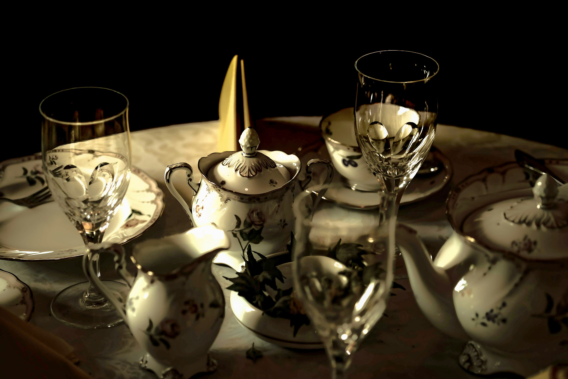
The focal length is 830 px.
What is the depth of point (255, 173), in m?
0.742
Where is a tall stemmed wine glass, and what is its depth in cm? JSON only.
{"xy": [87, 184], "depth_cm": 69.1}
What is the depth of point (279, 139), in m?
0.979
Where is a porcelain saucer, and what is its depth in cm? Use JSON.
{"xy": [374, 197], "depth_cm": 85.4}
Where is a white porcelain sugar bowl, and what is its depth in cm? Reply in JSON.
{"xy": [247, 193], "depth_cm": 73.0}
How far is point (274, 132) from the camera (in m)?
0.996
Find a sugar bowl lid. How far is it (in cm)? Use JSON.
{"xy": [249, 168], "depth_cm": 74.3}
